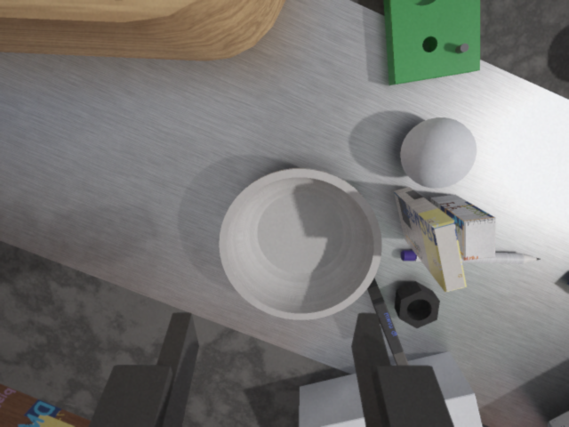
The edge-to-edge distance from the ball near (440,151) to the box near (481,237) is 1.2 centimetres.
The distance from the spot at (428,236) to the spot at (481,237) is 3.3 centimetres.
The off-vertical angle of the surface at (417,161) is 40 deg.
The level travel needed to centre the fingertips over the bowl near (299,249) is 0.9 centimetres.
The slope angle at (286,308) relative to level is 80 deg.
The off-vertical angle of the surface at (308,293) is 37 deg.
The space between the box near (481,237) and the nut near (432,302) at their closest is 3.9 centimetres.
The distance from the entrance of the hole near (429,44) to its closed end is 1.2 centimetres.
